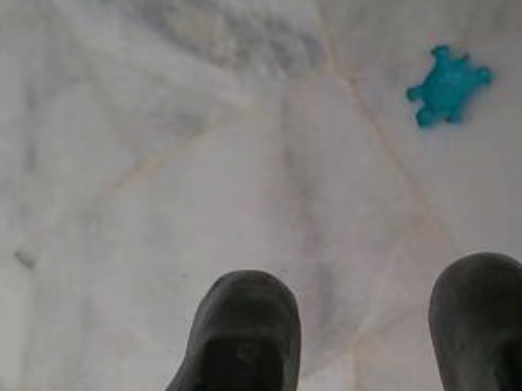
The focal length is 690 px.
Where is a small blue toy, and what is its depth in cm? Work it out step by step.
Location: (448, 85)
Edges: (422, 129), (468, 55)
Apparent span = √((468 - 422)² + (129 - 55)²) = 87 px
Physical span ≈ 9.6 cm
Distance from the camera = focal length × physical span / apparent span = 690 × 9.6 / 87 = 76.1 cm
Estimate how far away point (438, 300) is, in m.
0.106
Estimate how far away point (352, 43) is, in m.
0.801
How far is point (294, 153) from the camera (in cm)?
78.6
